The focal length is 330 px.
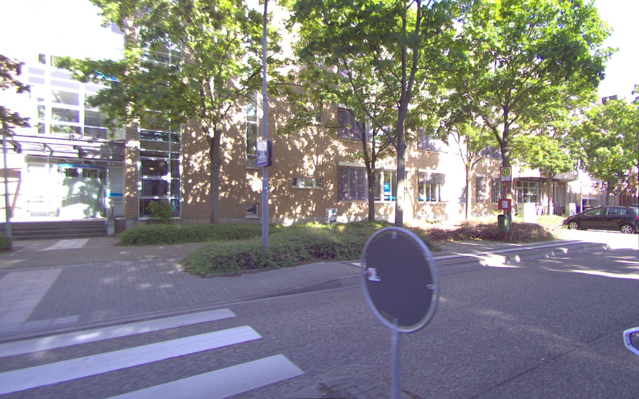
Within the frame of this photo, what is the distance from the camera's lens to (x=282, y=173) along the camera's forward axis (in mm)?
19531

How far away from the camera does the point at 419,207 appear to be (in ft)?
84.3

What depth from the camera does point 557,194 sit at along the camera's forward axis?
37795mm

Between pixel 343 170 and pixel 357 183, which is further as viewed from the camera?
pixel 357 183

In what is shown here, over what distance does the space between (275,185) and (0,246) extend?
1206 centimetres

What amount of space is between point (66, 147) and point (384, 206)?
19.6m

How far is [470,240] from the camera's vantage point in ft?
41.2

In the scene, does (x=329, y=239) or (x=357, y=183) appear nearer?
(x=329, y=239)

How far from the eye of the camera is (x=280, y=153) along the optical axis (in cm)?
1951

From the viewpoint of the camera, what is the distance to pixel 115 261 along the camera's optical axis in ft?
26.5

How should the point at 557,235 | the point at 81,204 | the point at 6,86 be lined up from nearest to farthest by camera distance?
the point at 6,86
the point at 557,235
the point at 81,204

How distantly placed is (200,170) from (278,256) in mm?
10502

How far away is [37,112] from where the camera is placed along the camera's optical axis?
18.8 metres

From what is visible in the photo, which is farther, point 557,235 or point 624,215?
point 624,215

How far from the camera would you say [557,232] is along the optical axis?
15676 millimetres

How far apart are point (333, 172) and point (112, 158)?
13245 millimetres

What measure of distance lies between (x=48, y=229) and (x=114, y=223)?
7.85 feet

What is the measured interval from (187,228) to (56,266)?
15.7ft

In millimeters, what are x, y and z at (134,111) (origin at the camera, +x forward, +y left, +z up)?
(12021, 6875, 3183)

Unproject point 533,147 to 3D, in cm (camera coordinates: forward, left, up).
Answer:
(1998, -1288, 319)

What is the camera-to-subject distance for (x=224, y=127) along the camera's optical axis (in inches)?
680

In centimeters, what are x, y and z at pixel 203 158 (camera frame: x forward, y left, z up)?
(1669, 604, 213)

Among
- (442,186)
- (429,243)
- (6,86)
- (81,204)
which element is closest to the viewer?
(6,86)
